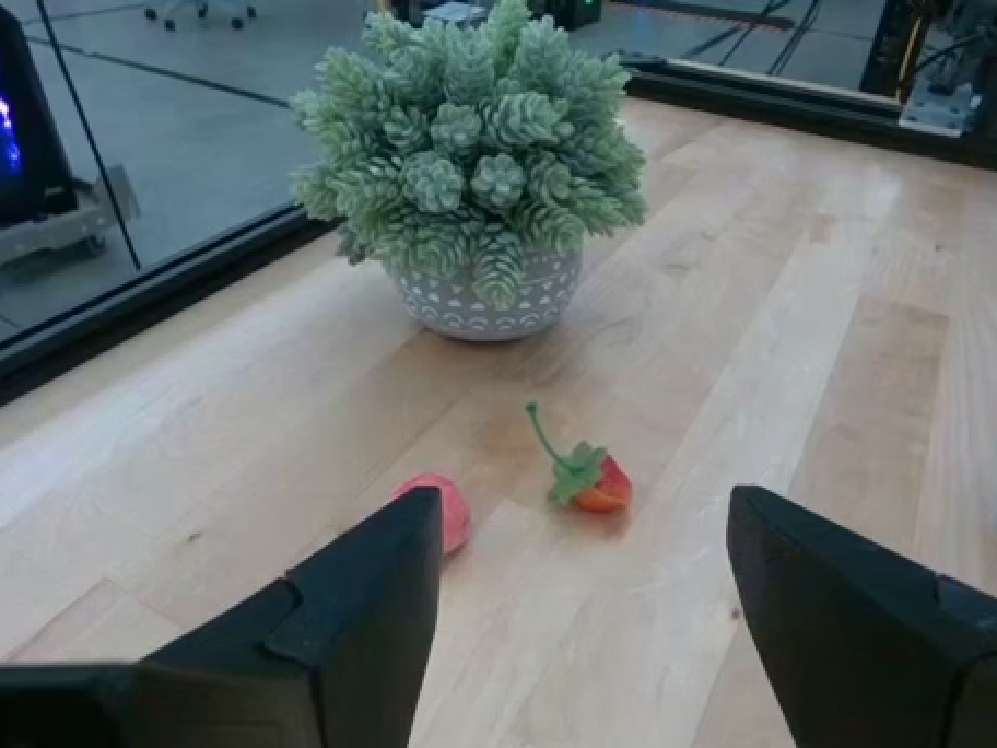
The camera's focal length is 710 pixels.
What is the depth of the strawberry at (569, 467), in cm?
27.0
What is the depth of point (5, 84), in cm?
172.5
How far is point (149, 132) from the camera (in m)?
2.69
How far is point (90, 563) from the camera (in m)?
0.24
